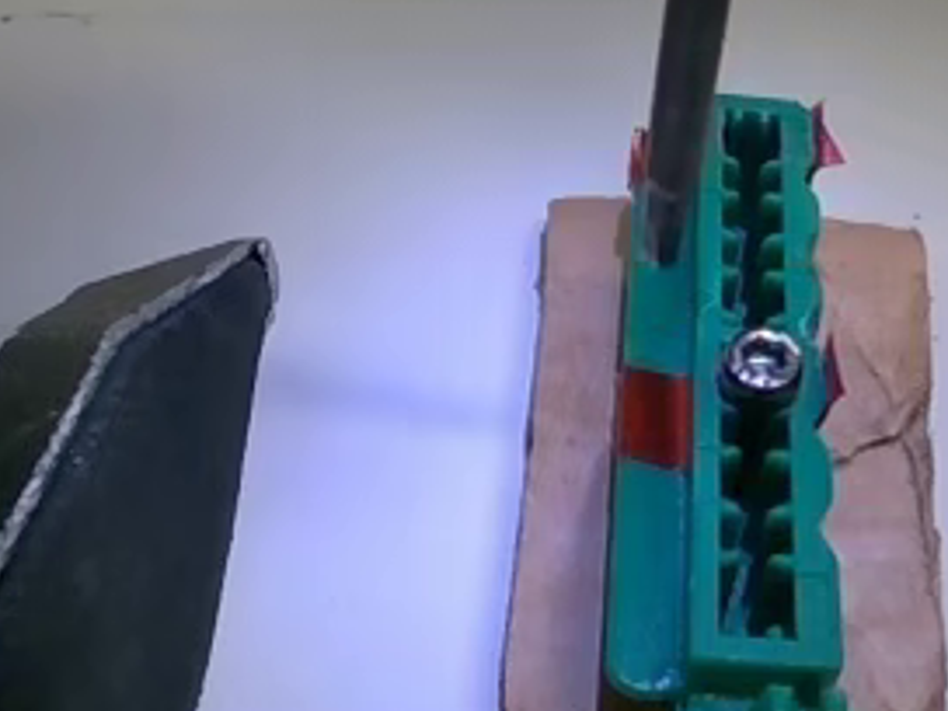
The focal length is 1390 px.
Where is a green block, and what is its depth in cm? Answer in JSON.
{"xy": [719, 555], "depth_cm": 8.3}
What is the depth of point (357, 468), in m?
0.099
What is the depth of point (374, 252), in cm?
11.2
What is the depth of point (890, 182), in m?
0.118
